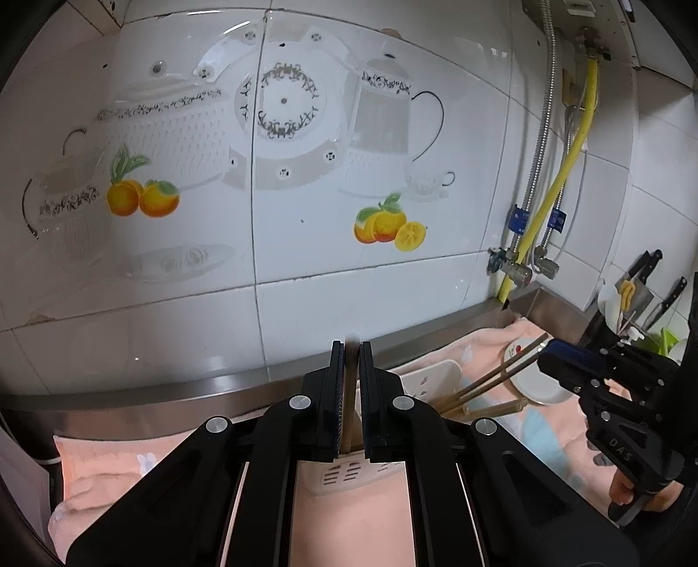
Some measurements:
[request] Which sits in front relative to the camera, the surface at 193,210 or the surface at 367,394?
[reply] The surface at 367,394.
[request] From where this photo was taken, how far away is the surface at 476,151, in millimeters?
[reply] 288 millimetres.
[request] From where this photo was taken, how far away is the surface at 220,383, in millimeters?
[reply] 258 millimetres.
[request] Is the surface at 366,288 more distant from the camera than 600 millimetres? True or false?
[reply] False.
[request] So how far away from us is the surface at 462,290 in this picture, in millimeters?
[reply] 414 millimetres.
